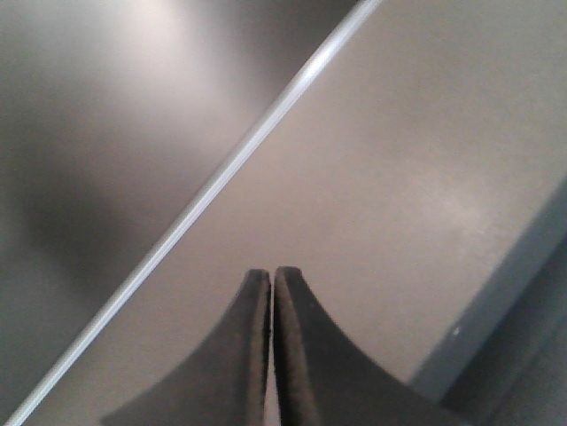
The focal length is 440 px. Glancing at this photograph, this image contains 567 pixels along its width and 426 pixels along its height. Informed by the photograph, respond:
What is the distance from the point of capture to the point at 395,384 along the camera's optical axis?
68mm

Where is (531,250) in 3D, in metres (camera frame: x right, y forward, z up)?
(0.174, 0.297, -0.037)

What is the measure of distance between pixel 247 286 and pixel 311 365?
3.3 centimetres

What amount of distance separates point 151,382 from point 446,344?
29.3 cm

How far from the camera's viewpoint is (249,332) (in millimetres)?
84

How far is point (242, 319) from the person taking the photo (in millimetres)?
89

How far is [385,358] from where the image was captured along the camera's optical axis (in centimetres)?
32.7

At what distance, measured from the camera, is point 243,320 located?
88 millimetres

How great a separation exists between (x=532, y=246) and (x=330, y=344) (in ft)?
0.898

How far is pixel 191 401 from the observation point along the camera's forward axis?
61mm

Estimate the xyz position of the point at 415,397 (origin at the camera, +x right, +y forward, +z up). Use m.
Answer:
(0.021, 0.064, -0.029)

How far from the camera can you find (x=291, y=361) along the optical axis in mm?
83

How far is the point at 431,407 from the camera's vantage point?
0.197 feet

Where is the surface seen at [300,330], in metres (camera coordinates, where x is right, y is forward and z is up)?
(0.006, 0.086, -0.026)

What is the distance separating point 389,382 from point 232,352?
2.6 cm

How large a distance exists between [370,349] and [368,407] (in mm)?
353

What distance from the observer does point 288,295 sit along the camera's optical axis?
0.331 feet
